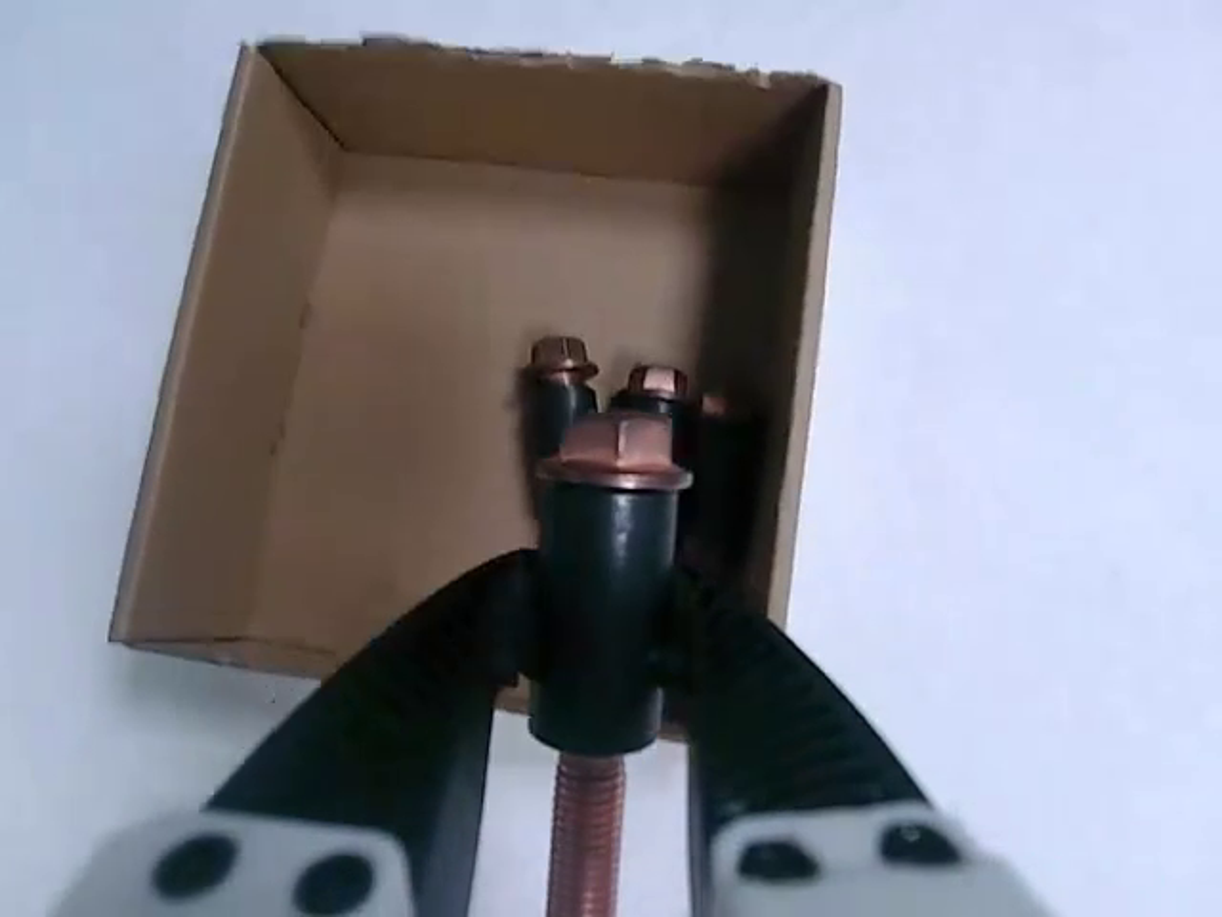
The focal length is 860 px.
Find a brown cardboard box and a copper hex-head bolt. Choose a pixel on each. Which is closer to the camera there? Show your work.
Brown cardboard box: at (422, 209), depth ≈ 26.7 cm
Copper hex-head bolt: at (558, 354), depth ≈ 23.4 cm
Comparison: 23.4 < 26.7
Closer to the camera: copper hex-head bolt
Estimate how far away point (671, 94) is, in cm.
22.0
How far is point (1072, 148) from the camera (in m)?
0.251
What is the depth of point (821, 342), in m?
0.248
